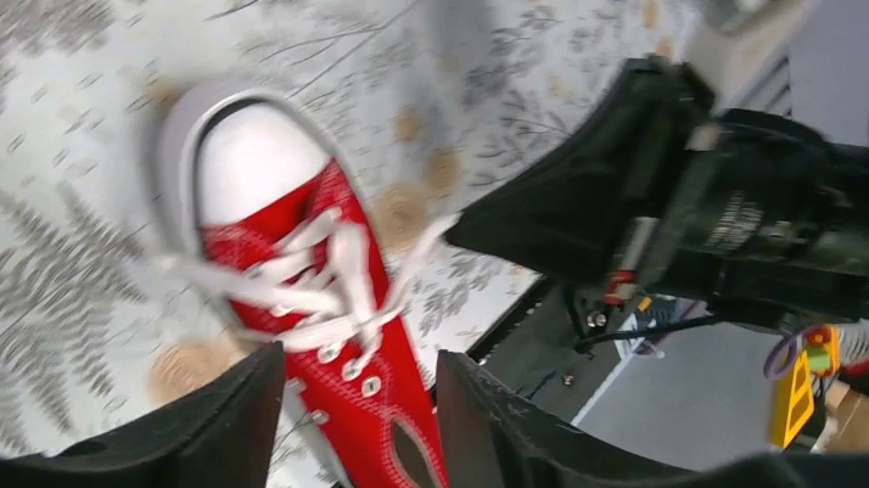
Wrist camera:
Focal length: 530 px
Give the depth of the shoe at x=265, y=213 relative to the camera. [cm] Roughly is fine. Digits only.
=> 22
am I lined up on the shoe at x=265, y=213 to within 2.3cm
=> no
